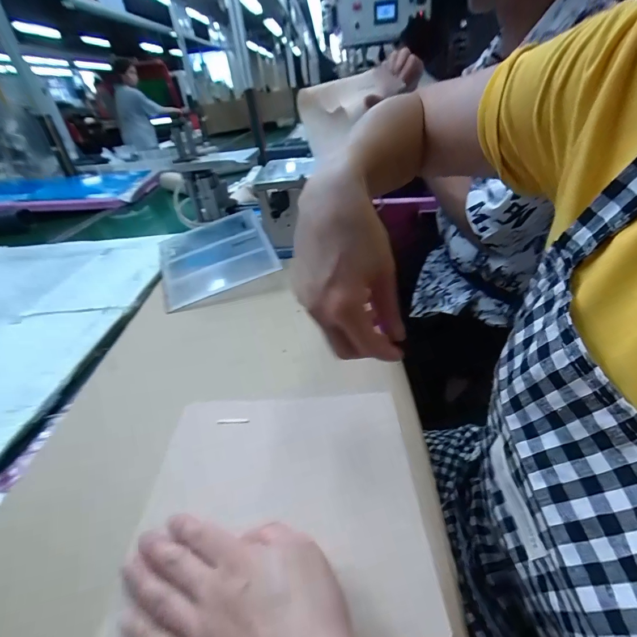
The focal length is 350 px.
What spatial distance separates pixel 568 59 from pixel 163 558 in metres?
0.40

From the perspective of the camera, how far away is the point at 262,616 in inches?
6.99

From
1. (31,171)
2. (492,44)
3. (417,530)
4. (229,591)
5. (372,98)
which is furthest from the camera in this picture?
(31,171)

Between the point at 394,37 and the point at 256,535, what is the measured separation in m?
2.60

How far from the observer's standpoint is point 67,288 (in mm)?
618

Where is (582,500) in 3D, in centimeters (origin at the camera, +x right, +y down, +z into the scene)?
(12.7, 8.7, 16.7)

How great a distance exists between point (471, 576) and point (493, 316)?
493mm

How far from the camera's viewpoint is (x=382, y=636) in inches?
8.10

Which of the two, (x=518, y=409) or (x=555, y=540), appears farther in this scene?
(x=518, y=409)

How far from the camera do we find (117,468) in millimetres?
357

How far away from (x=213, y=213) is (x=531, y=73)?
2.062ft

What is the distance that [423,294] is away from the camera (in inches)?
32.53

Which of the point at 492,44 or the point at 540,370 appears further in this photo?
the point at 492,44

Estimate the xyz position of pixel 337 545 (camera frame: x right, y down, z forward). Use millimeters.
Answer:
(14, 163, 250)

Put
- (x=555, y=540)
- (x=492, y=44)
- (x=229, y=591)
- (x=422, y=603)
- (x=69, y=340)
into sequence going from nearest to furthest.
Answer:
(x=555, y=540) < (x=229, y=591) < (x=422, y=603) < (x=69, y=340) < (x=492, y=44)

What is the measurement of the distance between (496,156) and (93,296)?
601mm

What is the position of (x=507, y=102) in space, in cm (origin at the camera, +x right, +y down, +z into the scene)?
(13.4, -15.3, 24.7)

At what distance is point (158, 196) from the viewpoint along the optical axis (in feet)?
4.26

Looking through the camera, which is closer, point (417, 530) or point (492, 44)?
point (417, 530)

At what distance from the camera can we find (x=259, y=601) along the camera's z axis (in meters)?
0.18

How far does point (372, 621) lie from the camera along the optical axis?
212 mm

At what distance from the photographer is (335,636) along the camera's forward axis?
0.17 meters

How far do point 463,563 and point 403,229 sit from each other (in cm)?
74.9
